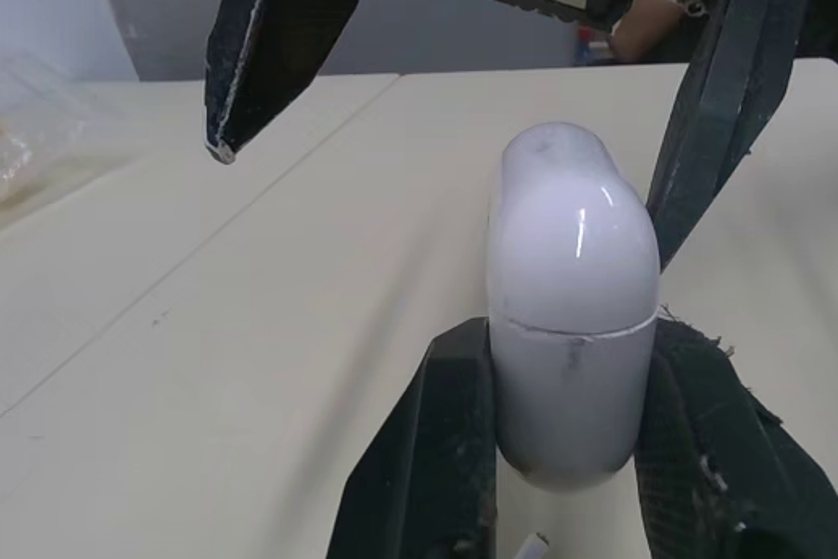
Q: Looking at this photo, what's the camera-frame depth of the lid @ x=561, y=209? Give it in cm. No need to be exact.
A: 7 cm
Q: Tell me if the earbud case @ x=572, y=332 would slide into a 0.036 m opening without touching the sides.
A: yes
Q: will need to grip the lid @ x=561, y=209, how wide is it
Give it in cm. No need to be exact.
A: 2 cm
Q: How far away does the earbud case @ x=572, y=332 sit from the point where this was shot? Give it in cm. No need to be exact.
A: 7 cm
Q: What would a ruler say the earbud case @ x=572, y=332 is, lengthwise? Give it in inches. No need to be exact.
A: 2 in
